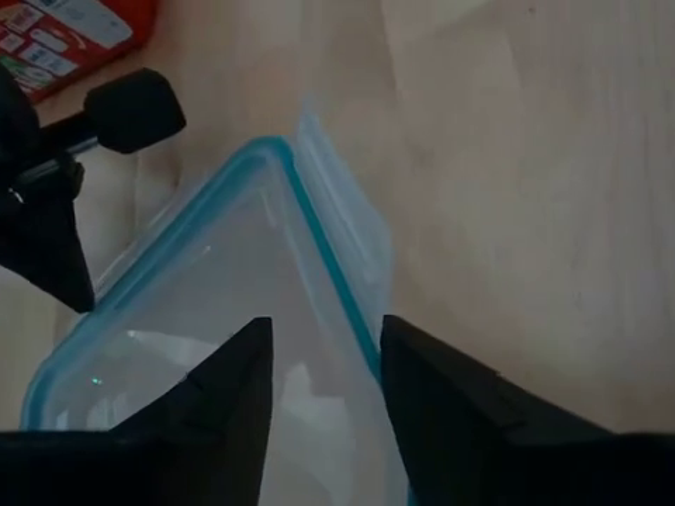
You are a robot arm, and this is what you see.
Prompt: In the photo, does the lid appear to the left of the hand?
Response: Yes.

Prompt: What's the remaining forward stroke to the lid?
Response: Roughly 4.1 inches.

